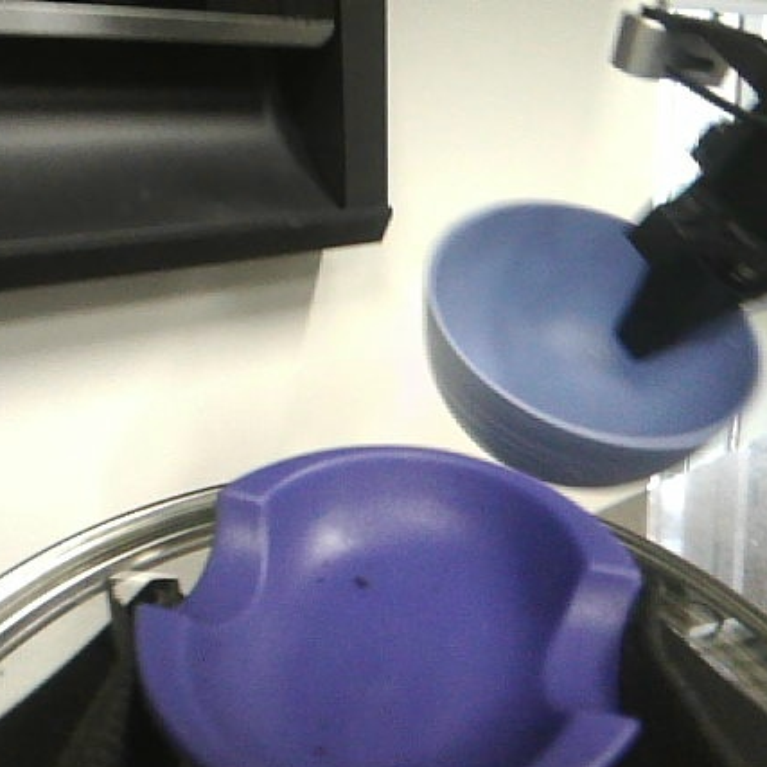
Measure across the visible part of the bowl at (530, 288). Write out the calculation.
Actual span ≈ 13.2 cm
Edges: (440, 245), (696, 448)
Span in the image = sqrt((696 - 440)^2 + (448 - 245)^2) = 327 px
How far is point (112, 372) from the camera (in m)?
0.53
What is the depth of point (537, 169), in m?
0.71
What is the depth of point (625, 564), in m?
0.11
